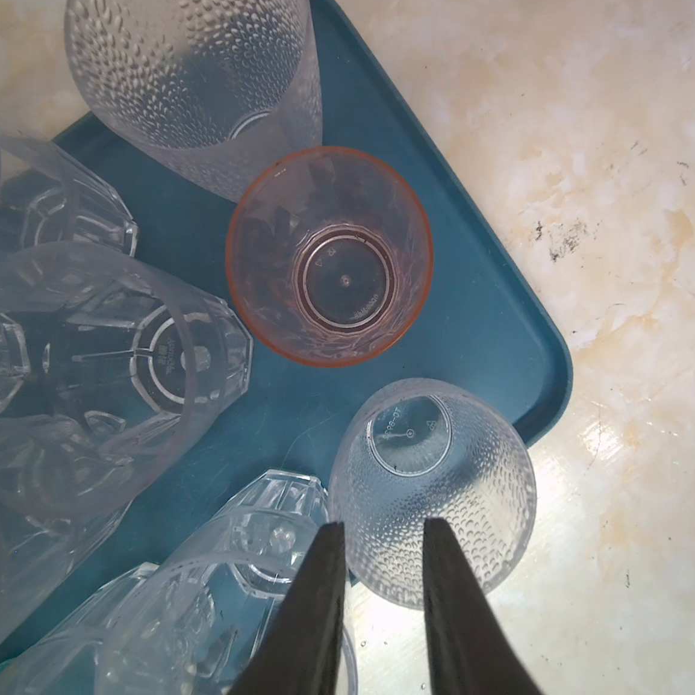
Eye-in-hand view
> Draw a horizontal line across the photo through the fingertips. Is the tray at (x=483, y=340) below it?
no
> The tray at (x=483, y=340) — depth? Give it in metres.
0.223 metres
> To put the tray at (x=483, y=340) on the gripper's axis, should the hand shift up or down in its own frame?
down
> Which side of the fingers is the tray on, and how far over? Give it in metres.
right by 0.058 metres
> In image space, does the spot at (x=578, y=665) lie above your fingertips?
no
